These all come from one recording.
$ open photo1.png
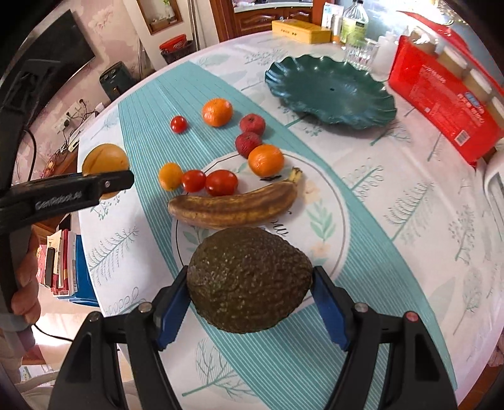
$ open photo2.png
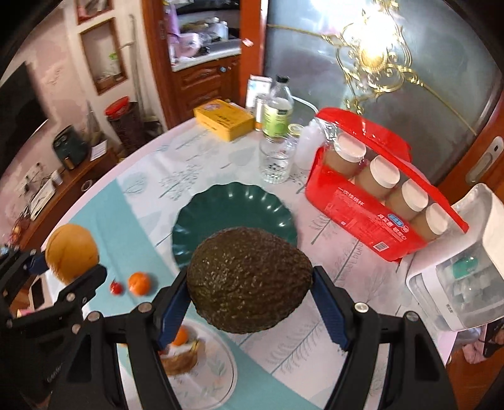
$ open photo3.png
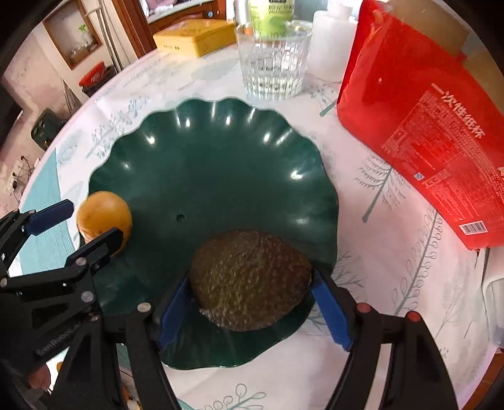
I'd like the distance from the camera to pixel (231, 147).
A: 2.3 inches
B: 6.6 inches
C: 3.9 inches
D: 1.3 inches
B
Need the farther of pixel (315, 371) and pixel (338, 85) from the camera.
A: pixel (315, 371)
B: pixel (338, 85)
B
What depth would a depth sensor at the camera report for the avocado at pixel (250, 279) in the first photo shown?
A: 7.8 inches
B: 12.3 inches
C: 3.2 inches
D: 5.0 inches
C
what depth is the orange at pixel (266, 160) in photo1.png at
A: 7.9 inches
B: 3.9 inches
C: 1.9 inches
A
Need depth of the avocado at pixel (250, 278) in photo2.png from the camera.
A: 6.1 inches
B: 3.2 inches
B
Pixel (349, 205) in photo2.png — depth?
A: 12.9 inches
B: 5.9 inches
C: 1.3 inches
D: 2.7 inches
A
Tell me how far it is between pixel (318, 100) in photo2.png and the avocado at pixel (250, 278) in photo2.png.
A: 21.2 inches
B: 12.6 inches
A
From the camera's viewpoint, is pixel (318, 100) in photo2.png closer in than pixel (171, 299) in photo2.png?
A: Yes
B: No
B
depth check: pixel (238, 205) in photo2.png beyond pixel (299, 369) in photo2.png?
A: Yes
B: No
A
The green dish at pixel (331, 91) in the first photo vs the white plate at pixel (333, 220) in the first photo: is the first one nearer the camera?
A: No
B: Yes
A
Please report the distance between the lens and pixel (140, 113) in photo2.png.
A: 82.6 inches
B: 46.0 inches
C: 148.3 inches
B
